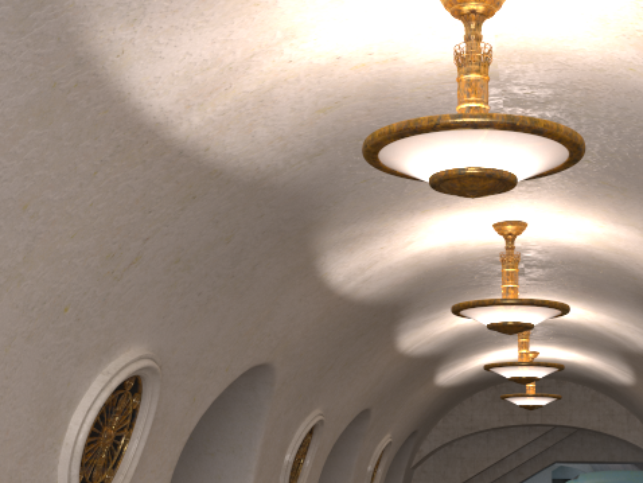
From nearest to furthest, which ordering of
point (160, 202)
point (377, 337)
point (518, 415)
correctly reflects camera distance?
point (160, 202) → point (377, 337) → point (518, 415)

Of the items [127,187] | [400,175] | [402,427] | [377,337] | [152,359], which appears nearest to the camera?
[400,175]

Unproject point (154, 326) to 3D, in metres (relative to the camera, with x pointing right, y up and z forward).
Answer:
(-1.09, -0.56, 7.86)

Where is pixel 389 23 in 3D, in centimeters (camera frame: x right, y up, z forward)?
(33, 105, 580)

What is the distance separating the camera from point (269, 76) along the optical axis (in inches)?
237

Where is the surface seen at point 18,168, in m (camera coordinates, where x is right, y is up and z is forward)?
(-1.33, 0.32, 5.34)

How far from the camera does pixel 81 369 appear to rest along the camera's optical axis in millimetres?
7175

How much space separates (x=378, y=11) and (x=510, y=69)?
1.14 m

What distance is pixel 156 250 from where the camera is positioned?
23.4 feet

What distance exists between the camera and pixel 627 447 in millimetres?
25736

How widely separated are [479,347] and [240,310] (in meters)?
9.41

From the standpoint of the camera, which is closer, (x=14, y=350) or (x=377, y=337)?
(x=14, y=350)

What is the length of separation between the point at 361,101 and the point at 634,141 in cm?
182

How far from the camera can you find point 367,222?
9.20 metres

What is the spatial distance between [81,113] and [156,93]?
0.41 meters

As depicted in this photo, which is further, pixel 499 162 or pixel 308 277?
pixel 308 277

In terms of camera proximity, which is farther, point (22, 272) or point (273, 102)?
point (273, 102)

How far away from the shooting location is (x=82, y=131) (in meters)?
5.50

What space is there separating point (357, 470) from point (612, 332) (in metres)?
4.71

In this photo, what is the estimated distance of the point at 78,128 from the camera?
5.45 metres

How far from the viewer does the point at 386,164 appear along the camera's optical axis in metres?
5.54

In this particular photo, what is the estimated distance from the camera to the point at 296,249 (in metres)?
8.90

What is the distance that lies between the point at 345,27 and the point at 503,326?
4663mm
